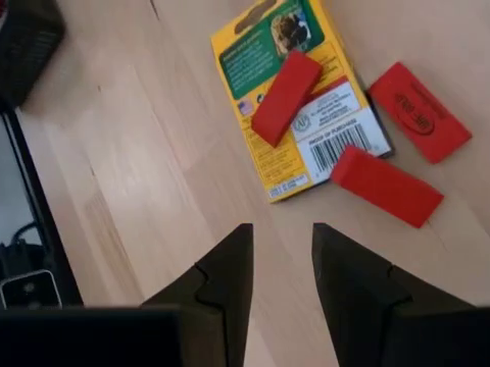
How far to go forward till I'm level with the small red eraser located at (427, 122), in millimeters? Digits only. -> 55
How far left/right must the TCP travel to sit in line with the small red eraser located at (427, 122), in millimeters? Digits only. Positive means right. -> 68
What vertical offset, in the gripper frame, lies between the small red eraser located at (427, 122) and the gripper's approach axis, in millimeters? Digits only. Positive means down. -> -28
